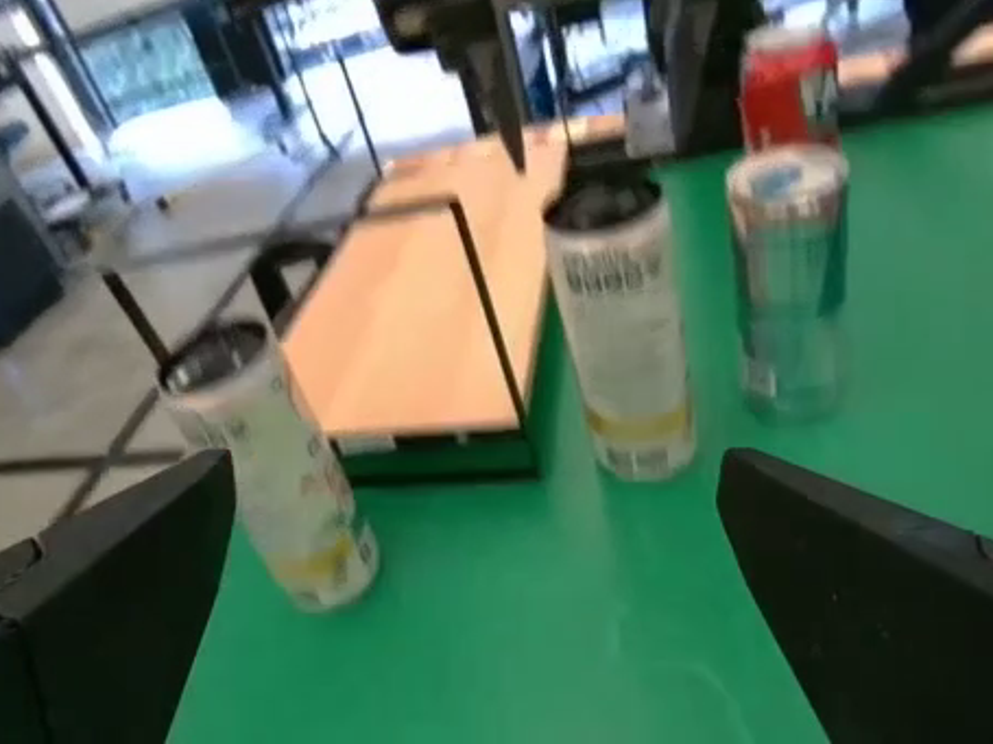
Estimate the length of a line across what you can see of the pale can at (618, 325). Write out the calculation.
Real size ~ 5.6 cm
Endpoints: (565, 332), (682, 318)
Size in pixels = sqrt((682 - 565)**2 + (332 - 318)**2) = 118 px
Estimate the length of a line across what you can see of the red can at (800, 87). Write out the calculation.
Real size ~ 6.3 cm
Endpoints: (743, 87), (836, 87)
Size in pixels = 836 - 743 = 93 px
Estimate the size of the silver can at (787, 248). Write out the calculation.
Real size ~ 14.3 cm
Endpoints: (787, 147), (787, 417)
Size in pixels = 417 - 147 = 270 px
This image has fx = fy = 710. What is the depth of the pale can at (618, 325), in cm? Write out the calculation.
Depth = focal length * real size / size in pixels = 710 * 5.6 / 118 = 33.7 cm
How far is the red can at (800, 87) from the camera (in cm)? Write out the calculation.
Depth = focal length * real size / size in pixels = 710 * 6.3 / 93 = 48.1 cm
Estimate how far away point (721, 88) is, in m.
0.623
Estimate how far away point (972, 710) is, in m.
0.065
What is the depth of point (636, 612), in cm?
32.3
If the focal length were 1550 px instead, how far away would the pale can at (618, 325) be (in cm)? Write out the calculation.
Depth = focal length * real size / size in pixels = 1550 * 5.6 / 118 = 73.6 cm
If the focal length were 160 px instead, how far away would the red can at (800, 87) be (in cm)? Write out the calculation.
Depth = focal length * real size / size in pixels = 160 * 6.3 / 93 = 10.8 cm
